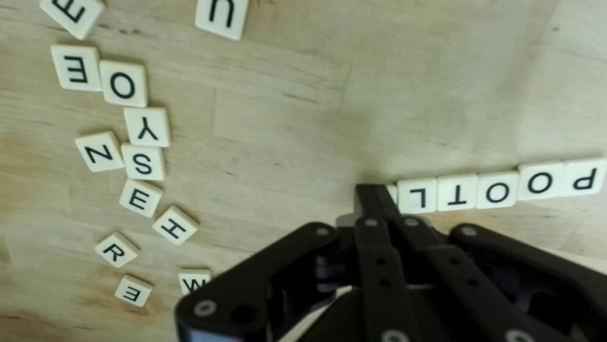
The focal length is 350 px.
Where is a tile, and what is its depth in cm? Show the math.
Pixel: (97, 145)
Endpoints: (93, 133), (104, 170)
Size in the image = √((104 - 93)² + (170 - 133)²) = 39 px
Actual size ≈ 1.9 cm
Depth = focal length · actual size / size in the image = 350 · 1.9 / 39 = 17.1 cm
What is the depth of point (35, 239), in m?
0.203
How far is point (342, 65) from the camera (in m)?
0.147
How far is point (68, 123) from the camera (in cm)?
16.6
